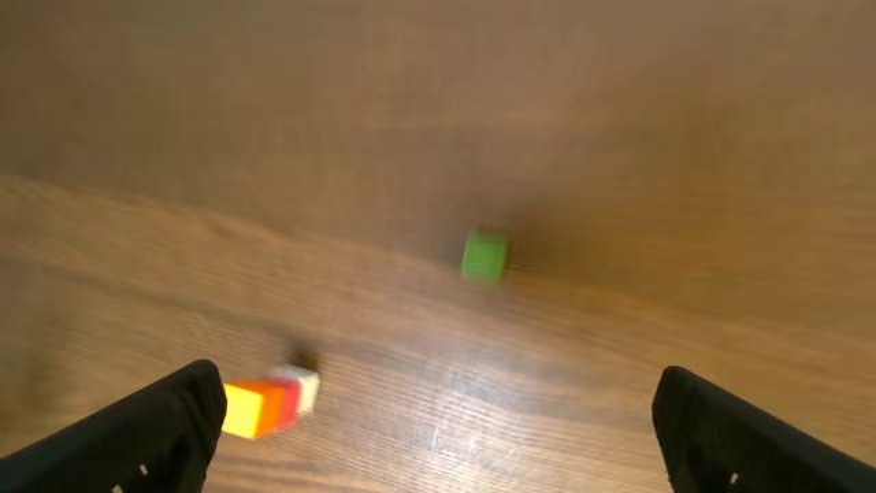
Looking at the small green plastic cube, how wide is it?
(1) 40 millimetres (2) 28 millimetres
(2) 28 millimetres

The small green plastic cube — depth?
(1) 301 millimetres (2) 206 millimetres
(1) 301 millimetres

